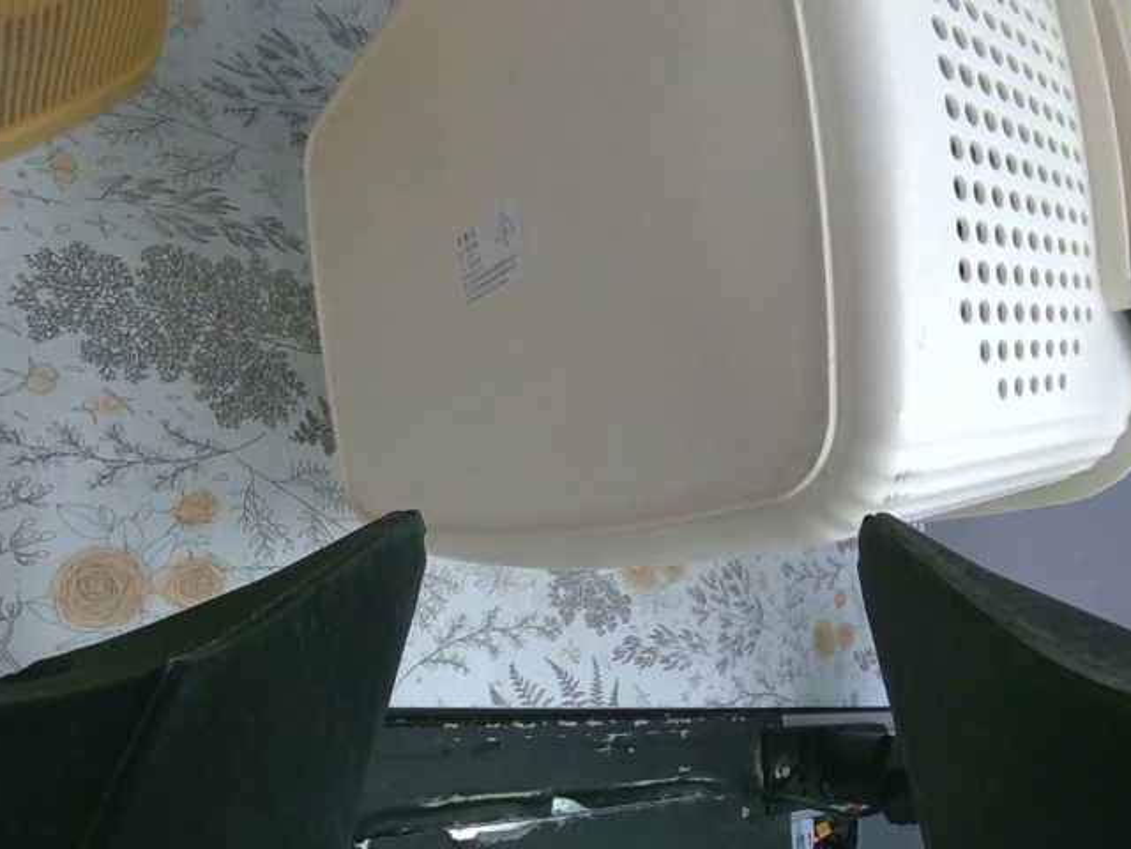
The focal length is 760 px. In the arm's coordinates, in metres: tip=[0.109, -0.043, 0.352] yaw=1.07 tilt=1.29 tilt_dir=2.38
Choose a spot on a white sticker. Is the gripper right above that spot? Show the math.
White sticker: at (492, 243)
Where the gripper would land: (201, 620)
Offset right in the image ≈ 0.006 m
Offset up in the image ≈ 0.104 m
Image right, in the arm's axes = (cos(yaw), sin(yaw)) = (cos(1.07), sin(1.07)) = (0.480, 0.877)
Image up, in the arm's axes = (-sin(yaw), cos(yaw)) = (-0.877, 0.480)
Move = offset right * image right + offset up * image up = 0.006 * (0.480, 0.877) + 0.104 * (-0.877, 0.480) = (-0.088, 0.055) m
Target = tip + move = (0.109, -0.043) + (-0.088, 0.055) = (0.021, 0.012) m
Length of the move = sqrt((-0.088)^2 + 0.055^2) = 0.104 m
Lined up (within 0.02 m)? 0.104 >= 0.02, so no
